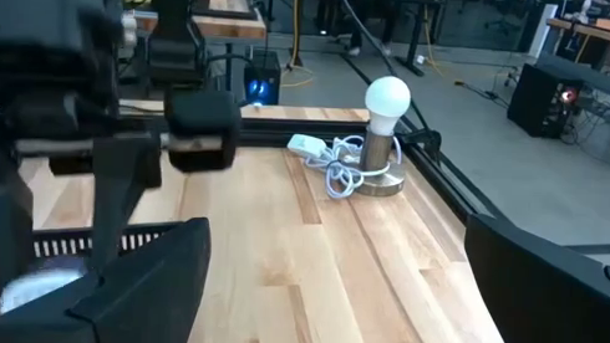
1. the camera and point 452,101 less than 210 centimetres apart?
no
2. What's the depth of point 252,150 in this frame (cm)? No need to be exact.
I'd estimate 64 centimetres.
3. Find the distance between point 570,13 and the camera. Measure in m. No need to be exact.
It's about 3.05 metres away.
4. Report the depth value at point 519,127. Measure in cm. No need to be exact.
Somewhere near 349 centimetres.
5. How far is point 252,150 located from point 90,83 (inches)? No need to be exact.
Close to 18 inches.
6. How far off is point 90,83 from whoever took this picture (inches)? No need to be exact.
Roughly 8 inches from the viewpoint.
